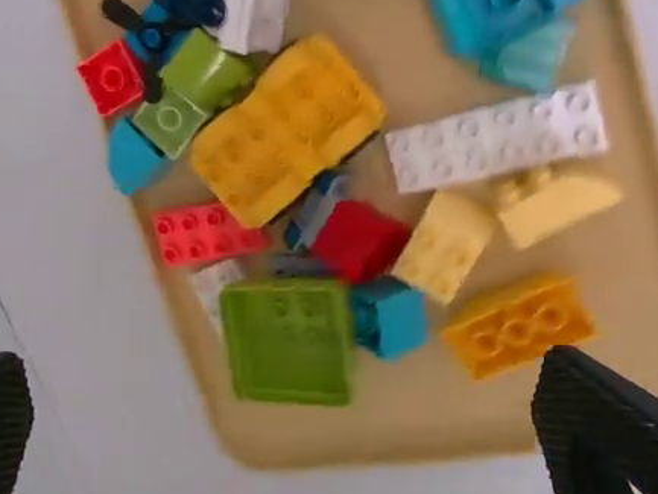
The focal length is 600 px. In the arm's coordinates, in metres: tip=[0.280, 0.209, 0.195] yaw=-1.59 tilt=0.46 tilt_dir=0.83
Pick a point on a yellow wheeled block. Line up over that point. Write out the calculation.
Yellow wheeled block: at (291, 125)
Where the gripper would land: (436, 173)
Offset right in the image ≈ -0.069 m
Offset up in the image ≈ 0.024 m
Image right, in the arm's axes = (cos(yaw), sin(yaw)) = (cos(-1.59), sin(-1.59)) = (-0.019, -1.000)
Image up, in the arm's axes = (-sin(yaw), cos(yaw)) = (1.000, -0.019)
Move = offset right × image right + offset up × image up = -0.069 × (-0.019, -1.000) + 0.024 × (1.000, -0.019) = (0.025, 0.069) m
New position = tip + move = (0.280, 0.209) + (0.025, 0.069) = (0.305, 0.278) m
Length of the move = √(0.025² + 0.069²) = 0.073 m
Already lined up (within 0.02 m)? 0.073 ≥ 0.02, so no
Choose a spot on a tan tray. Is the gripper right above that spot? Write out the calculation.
Tan tray: at (389, 433)
Where the gripper would land: (436, 173)
Offset right in the image ≈ -0.022 m
Offset up in the image ≈ -0.155 m
Image right, in the arm's axes = (cos(yaw), sin(yaw)) = (cos(-1.59), sin(-1.59)) = (-0.019, -1.000)
Image up, in the arm's axes = (-sin(yaw), cos(yaw)) = (1.000, -0.019)
Move = offset right × image right + offset up × image up = -0.022 × (-0.019, -1.000) + (-0.155) × (1.000, -0.019) = (-0.155, 0.025) m
New position = tip + move = (0.280, 0.209) + (-0.155, 0.025) = (0.125, 0.234) m
Length of the move = √((-0.155)² + 0.025²) = 0.157 m
Lined up (within 0.02 m)? 0.157 ≥ 0.02, so no
